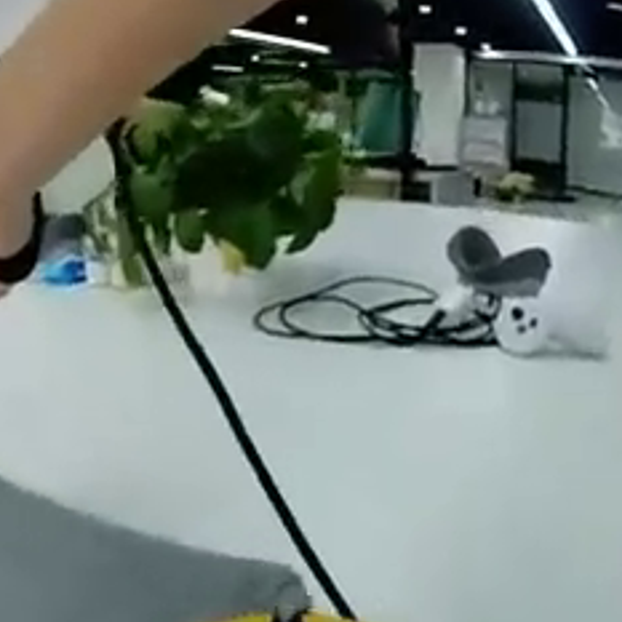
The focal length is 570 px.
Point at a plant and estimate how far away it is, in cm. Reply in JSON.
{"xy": [241, 169], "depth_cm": 68.0}
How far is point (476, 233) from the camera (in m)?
0.870
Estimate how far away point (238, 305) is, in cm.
76.4
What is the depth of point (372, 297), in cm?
80.0
